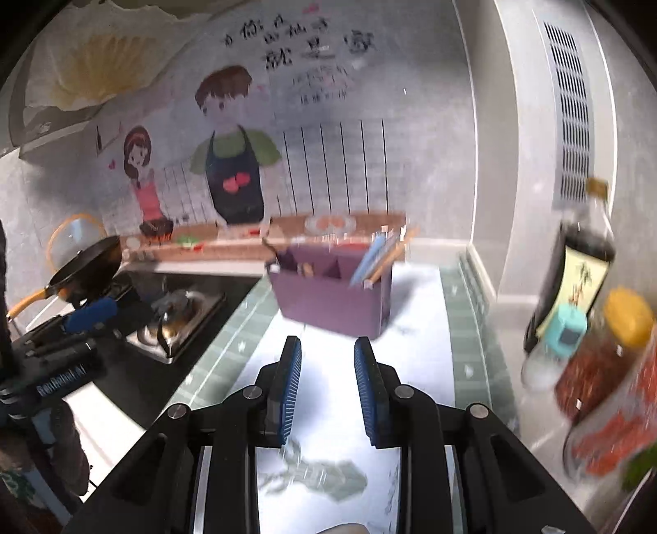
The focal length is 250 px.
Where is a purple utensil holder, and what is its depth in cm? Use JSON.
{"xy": [322, 301], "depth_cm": 36.3}
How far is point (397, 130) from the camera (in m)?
0.405
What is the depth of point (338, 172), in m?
0.485
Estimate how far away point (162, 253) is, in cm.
75.3
